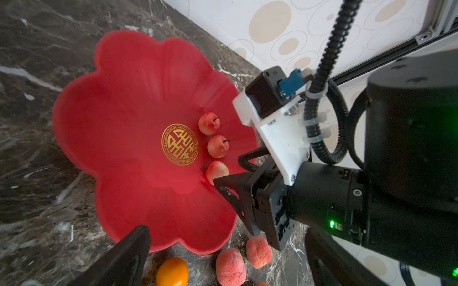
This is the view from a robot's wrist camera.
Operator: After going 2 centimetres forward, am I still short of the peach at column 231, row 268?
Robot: yes
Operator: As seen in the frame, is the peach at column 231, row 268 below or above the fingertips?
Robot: below
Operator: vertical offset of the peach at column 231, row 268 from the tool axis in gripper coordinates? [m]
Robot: down: 0.142 metres
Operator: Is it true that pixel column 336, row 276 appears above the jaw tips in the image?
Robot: no
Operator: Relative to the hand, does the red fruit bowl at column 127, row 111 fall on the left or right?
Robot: left
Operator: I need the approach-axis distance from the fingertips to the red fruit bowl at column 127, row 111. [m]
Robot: about 0.123 metres
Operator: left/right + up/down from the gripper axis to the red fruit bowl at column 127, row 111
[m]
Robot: left: 0.117 metres / up: 0.033 metres
